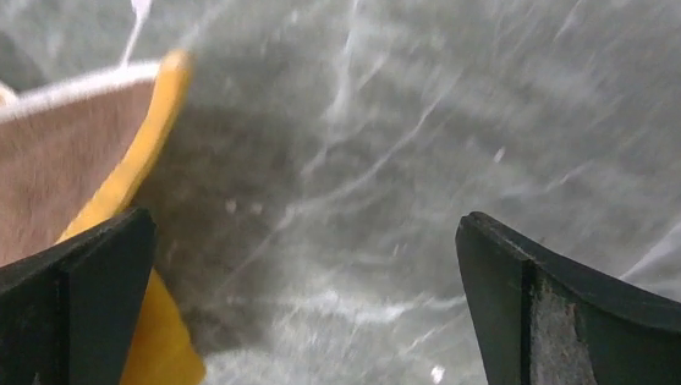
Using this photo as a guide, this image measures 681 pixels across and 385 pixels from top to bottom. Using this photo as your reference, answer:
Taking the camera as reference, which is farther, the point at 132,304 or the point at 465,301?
the point at 465,301

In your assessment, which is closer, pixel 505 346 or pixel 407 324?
pixel 505 346

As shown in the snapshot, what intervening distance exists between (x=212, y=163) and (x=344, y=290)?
2.69 inches

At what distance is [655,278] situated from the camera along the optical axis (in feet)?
0.521

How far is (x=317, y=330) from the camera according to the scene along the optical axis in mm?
192

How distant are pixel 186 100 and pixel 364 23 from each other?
75 mm

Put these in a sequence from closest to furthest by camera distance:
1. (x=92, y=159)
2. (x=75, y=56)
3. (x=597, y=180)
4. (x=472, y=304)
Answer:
(x=472, y=304) → (x=597, y=180) → (x=92, y=159) → (x=75, y=56)

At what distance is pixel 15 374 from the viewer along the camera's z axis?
83 millimetres

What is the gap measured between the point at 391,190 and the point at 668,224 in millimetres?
82

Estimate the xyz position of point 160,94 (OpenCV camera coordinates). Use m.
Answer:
(-0.053, -0.029, 0.152)

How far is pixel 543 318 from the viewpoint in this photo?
0.308 ft

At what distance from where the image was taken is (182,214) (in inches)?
8.06

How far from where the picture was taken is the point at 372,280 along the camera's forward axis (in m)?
0.184

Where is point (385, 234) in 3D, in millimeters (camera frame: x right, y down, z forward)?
(15, 14, 182)

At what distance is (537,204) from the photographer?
0.167m

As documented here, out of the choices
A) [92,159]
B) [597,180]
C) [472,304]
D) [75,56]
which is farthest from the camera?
[75,56]

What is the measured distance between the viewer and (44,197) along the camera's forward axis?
189mm

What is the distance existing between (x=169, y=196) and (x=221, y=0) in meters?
0.078

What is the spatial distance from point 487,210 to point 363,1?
3.19 inches

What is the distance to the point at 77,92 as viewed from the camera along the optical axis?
0.179 meters

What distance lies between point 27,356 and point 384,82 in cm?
13.0

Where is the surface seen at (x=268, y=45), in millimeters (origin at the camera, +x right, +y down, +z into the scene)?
(-26, -53, 189)
